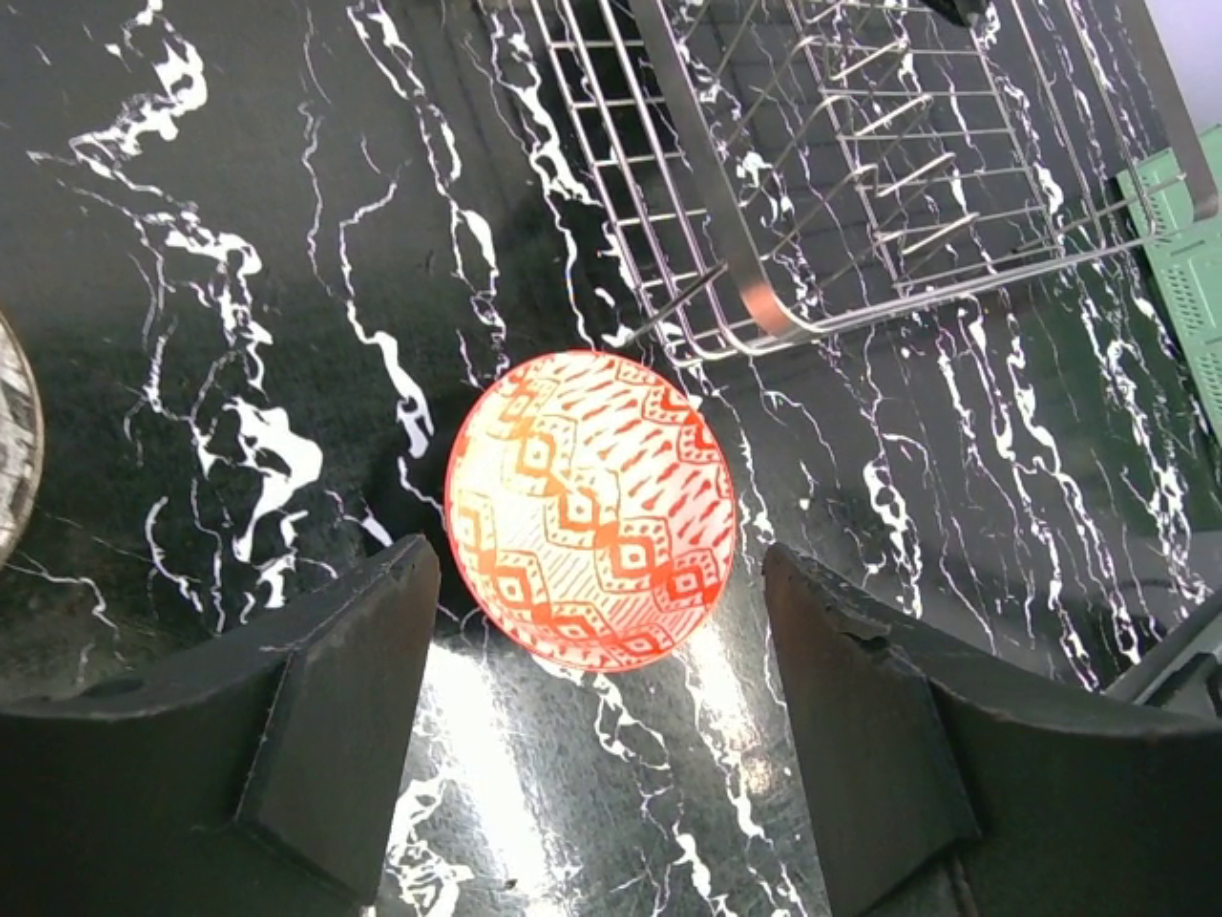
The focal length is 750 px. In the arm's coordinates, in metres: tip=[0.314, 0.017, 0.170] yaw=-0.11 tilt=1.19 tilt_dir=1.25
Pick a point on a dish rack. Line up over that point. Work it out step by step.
Dish rack: pixel (816, 170)
Going straight down, the gripper lands at: (414, 613)
Gap right in the image ≈ 0.217 m
Gap up in the image ≈ 0.275 m
Image right, in the arm's axes = (cos(yaw), sin(yaw)) = (cos(-0.11), sin(-0.11)) = (0.994, -0.110)
Image up, in the arm's axes = (-sin(yaw), cos(yaw)) = (0.110, 0.994)
Move = gap right × image right + gap up × image up = 0.217 × (0.994, -0.110) + 0.275 × (0.110, 0.994) = (0.246, 0.249) m
New position = tip + move = (0.314, 0.017) + (0.246, 0.249) = (0.560, 0.266) m
Length of the move = √(0.246² + 0.249²) = 0.350 m
Lined up to begin with (within 0.02 m)? 0.350 ≥ 0.02, so no
